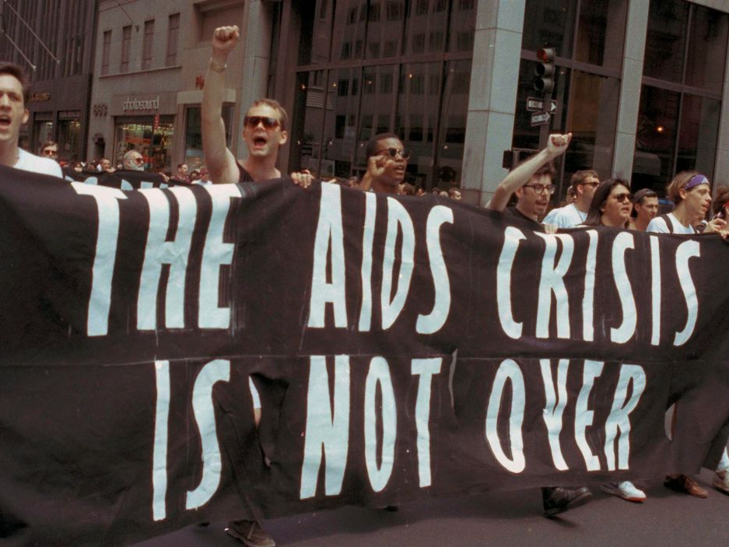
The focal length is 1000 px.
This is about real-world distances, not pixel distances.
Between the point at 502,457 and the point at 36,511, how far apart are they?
233 centimetres

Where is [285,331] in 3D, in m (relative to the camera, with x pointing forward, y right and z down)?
(4.35, -0.34, 0.25)

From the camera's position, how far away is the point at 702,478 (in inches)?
247

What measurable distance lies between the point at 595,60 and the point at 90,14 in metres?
25.5

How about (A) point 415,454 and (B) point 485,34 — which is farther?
(B) point 485,34

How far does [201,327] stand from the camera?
410cm

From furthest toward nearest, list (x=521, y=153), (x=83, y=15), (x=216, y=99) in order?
1. (x=83, y=15)
2. (x=521, y=153)
3. (x=216, y=99)

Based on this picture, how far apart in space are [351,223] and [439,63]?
16.0m

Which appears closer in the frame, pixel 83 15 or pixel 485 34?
pixel 485 34

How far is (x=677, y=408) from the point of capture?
572 cm

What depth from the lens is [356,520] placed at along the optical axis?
16.0 feet

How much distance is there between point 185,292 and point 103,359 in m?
0.43

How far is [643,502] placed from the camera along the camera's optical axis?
219 inches

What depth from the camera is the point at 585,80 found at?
65.0 feet

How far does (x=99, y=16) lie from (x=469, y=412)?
120ft

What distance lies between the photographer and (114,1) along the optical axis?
36.3 m

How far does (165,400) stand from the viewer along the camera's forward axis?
3994mm

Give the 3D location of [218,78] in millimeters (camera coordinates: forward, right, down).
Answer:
(4399, -639, -851)

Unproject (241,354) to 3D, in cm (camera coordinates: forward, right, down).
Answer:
(421, -51, 34)

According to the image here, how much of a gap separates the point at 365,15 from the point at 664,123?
702 centimetres

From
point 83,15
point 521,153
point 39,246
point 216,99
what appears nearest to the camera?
point 39,246

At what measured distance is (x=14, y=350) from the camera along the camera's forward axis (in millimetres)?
3618

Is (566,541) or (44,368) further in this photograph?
(566,541)
